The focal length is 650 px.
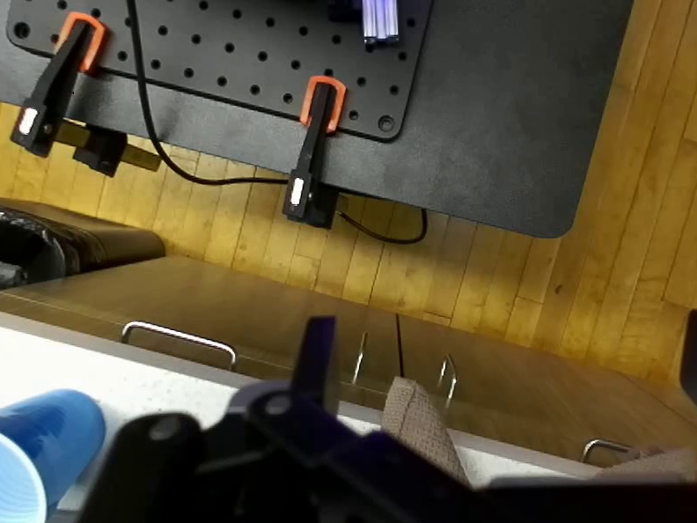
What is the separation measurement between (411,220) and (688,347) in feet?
3.699

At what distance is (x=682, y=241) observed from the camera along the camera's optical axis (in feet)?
4.198

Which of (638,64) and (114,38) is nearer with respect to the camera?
(114,38)

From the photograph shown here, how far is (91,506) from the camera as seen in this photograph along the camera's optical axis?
0.307 ft

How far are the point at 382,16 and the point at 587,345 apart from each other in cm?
101.9

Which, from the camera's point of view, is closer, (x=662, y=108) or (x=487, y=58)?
(x=487, y=58)

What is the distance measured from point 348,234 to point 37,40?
836mm

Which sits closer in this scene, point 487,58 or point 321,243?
point 487,58

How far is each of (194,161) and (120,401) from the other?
87.4 cm

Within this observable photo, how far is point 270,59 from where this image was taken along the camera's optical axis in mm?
473

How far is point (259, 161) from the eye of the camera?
0.495 m

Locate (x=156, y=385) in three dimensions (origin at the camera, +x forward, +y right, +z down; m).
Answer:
(0.456, -0.133, 0.086)

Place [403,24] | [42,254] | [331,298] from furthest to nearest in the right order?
1. [331,298]
2. [42,254]
3. [403,24]

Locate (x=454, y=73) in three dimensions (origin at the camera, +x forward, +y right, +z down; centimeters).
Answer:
(48.0, 7.9, -14.0)

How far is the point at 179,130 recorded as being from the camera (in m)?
0.493

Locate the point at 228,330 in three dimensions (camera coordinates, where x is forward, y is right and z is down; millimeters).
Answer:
(634, -116, 67)

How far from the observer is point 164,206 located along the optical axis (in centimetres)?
128.6

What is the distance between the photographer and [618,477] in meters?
0.438

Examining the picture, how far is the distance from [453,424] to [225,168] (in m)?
0.894

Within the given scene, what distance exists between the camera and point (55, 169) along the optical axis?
128.6 centimetres

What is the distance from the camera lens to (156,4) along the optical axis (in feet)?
1.556

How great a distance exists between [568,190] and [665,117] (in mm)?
939

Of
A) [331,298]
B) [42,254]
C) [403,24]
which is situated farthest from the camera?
[331,298]
